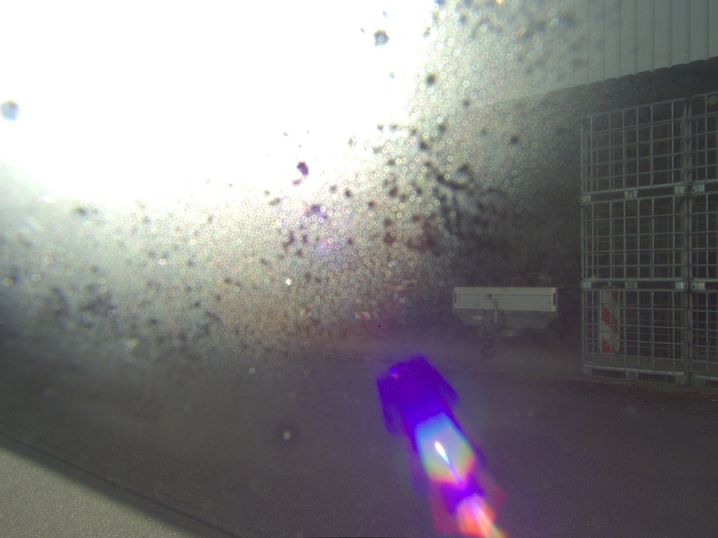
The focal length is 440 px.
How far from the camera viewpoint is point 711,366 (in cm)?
534

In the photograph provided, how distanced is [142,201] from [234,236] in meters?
5.19

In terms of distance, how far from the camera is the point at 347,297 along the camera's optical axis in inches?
395

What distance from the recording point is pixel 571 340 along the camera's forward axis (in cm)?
955

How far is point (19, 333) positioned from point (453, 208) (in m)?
16.3

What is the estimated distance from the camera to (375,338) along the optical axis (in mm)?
9305

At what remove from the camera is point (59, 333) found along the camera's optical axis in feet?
37.4

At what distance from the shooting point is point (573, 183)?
15.7 meters

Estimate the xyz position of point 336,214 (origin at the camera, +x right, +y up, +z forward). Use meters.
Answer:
(-1.14, 2.60, 22.09)

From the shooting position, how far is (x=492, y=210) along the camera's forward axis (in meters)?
20.0

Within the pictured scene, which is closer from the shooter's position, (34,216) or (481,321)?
(481,321)

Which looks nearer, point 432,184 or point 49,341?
point 49,341

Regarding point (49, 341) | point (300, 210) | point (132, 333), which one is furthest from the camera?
point (300, 210)

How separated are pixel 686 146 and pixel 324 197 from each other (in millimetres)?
14413

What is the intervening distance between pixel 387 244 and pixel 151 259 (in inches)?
512

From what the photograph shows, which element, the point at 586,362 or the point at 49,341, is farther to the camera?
the point at 49,341

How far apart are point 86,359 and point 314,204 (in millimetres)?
13627

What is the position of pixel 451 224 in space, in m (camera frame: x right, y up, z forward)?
(4.61, 2.11, 21.99)

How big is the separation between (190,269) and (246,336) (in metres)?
14.4

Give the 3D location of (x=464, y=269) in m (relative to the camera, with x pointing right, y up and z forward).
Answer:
(3.99, -0.01, 16.76)

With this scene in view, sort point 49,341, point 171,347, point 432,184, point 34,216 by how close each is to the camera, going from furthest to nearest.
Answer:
point 34,216 → point 432,184 → point 49,341 → point 171,347

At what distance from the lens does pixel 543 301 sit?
7805 millimetres

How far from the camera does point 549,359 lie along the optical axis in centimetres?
736
